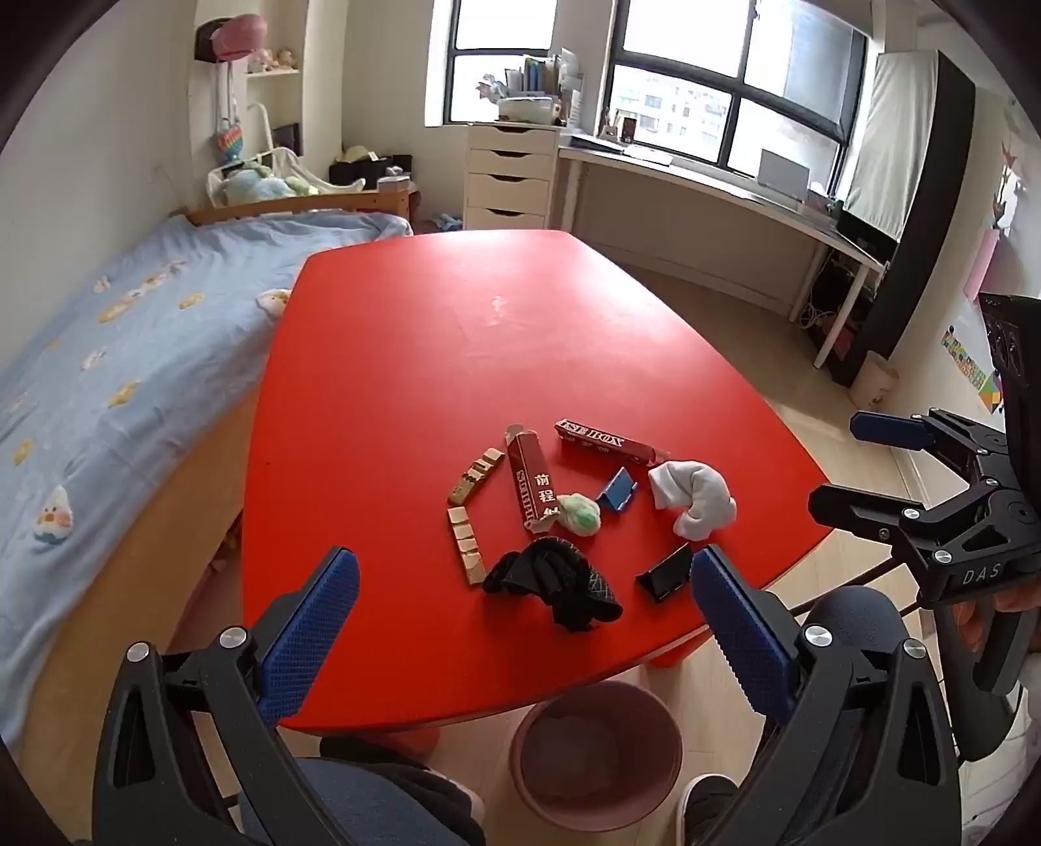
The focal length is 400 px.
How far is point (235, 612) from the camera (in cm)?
58.4
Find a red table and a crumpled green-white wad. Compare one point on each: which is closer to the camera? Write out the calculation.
Red table: at (456, 366), depth ≈ 38.7 cm
Crumpled green-white wad: at (579, 513), depth ≈ 25.8 cm
Depths: 25.8 < 38.7
Closer to the camera: crumpled green-white wad
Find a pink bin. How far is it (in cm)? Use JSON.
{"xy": [596, 756], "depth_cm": 48.0}
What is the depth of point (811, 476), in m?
0.327
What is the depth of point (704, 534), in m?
0.250
